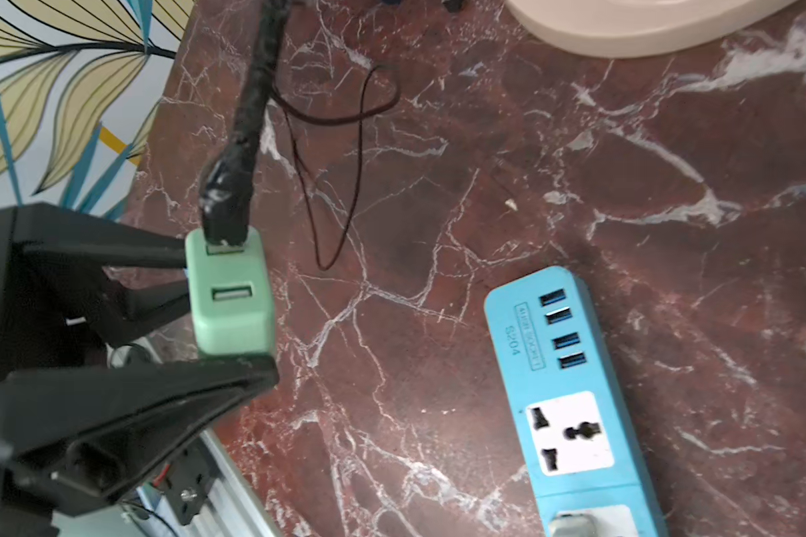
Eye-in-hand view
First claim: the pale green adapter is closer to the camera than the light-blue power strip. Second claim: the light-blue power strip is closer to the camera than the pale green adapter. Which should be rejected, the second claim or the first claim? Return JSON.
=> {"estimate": "the second claim"}
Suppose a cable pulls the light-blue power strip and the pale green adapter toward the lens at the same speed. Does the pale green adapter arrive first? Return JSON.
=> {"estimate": "yes"}
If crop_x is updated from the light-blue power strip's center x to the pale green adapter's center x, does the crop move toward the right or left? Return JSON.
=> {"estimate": "left"}
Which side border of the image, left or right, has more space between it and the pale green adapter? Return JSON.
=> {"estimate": "right"}
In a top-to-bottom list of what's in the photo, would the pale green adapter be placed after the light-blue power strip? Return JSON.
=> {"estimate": "no"}
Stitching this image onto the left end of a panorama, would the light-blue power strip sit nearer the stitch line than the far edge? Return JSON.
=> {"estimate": "yes"}
